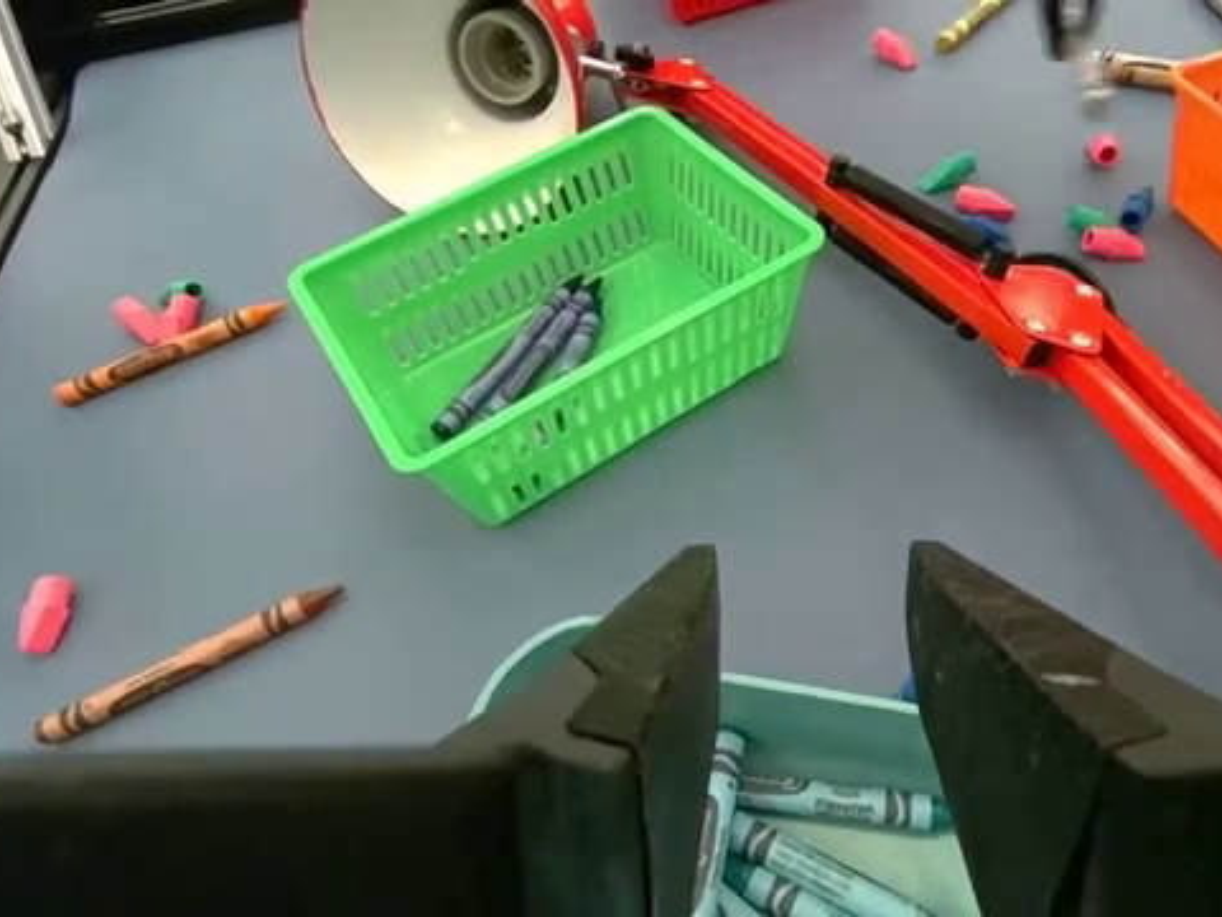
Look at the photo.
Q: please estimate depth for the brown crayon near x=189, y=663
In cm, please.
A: 25.3 cm or so.
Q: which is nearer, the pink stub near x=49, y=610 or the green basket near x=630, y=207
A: That would be the pink stub.
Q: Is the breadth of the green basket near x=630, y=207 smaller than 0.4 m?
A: yes
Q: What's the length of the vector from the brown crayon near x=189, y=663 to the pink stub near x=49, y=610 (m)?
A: Close to 0.058 m.
